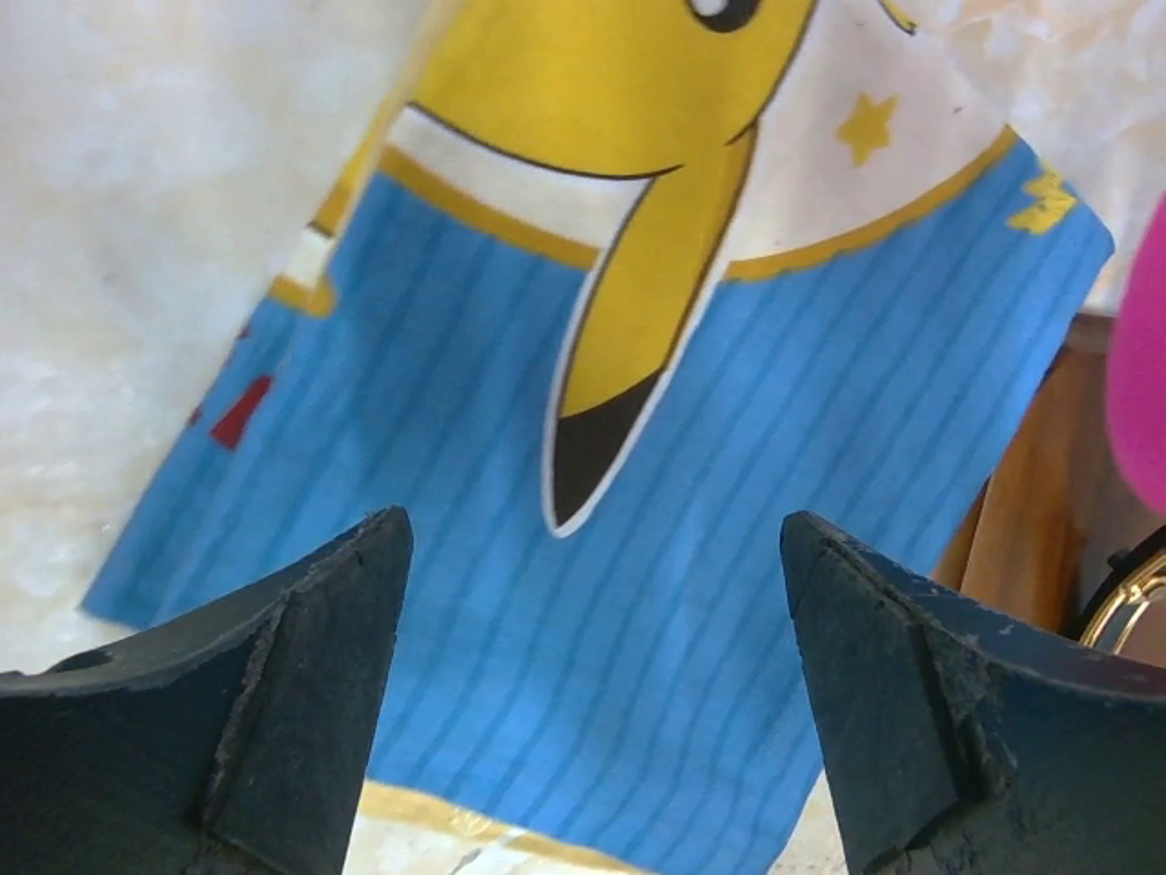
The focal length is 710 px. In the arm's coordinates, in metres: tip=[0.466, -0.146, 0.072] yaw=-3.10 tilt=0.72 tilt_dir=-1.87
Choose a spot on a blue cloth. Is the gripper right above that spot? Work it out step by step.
Blue cloth: pixel (596, 691)
Spot straight below the gripper: (559, 488)
Error right in the image ≈ 0.009 m
Error up in the image ≈ -0.057 m
Image right, in the arm's axes = (cos(yaw), sin(yaw)) = (cos(-3.10), sin(-3.10)) = (-0.999, -0.042)
Image up, in the arm's axes = (-sin(yaw), cos(yaw)) = (0.042, -0.999)
Move = error right × image right + error up × image up = 0.009 × (-0.999, -0.042) + (-0.057) × (0.042, -0.999) = (-0.011, 0.057) m
Goal = tip + move = (0.466, -0.146) + (-0.011, 0.057) = (0.455, -0.089) m
Distance to move = √((-0.011)² + 0.057²) = 0.058 m
Lined up (within 0.02 m)? 0.058 ≥ 0.02, so no
